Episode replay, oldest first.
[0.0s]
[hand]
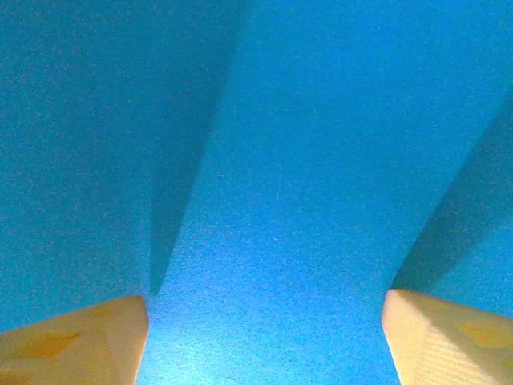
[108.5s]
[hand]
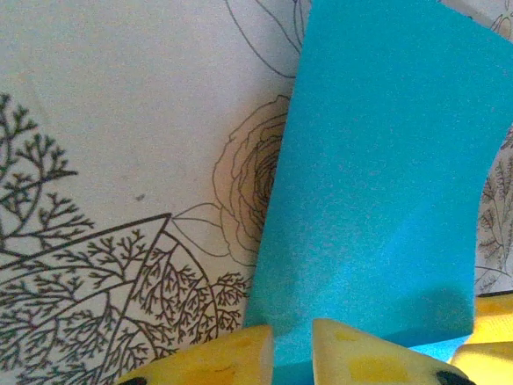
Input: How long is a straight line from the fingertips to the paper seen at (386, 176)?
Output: 52 millimeters
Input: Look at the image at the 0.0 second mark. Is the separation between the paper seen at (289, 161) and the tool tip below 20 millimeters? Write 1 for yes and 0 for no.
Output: 0
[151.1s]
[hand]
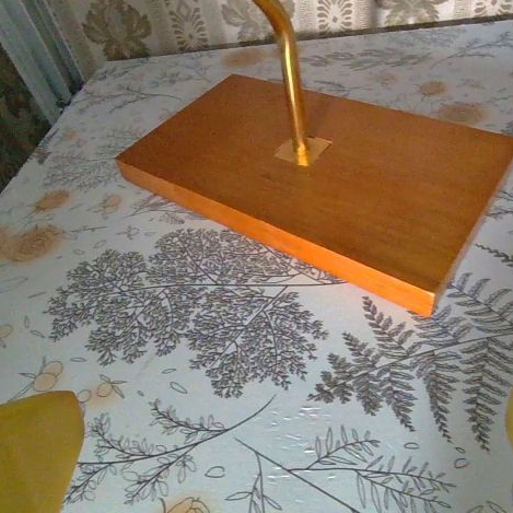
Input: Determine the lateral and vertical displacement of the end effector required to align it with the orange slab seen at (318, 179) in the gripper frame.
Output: 16 millimeters to the right; 6 millimeters up
